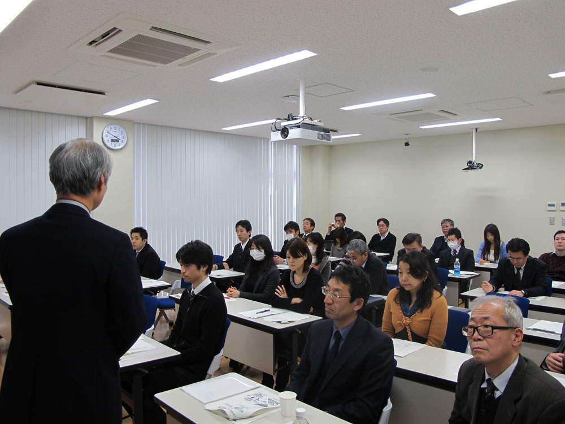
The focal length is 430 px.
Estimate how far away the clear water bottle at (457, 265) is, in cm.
594.1
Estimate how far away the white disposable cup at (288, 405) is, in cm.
179.5
